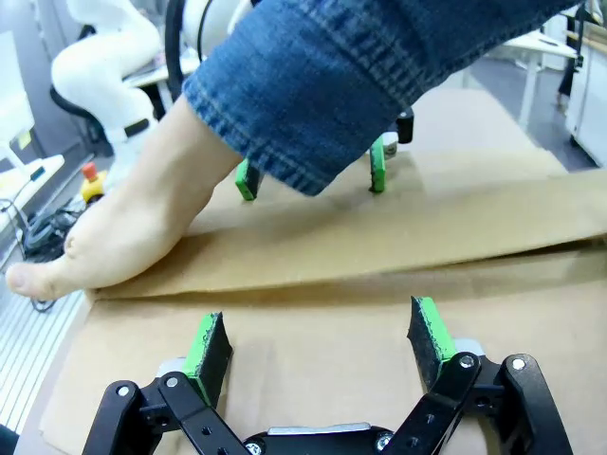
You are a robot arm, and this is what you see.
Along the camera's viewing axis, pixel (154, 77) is 153 cm out.
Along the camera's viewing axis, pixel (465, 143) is 47 cm out.
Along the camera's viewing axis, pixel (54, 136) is 255 cm out.
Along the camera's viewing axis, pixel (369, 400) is 12 cm out.
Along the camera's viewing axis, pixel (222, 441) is 7 cm out.
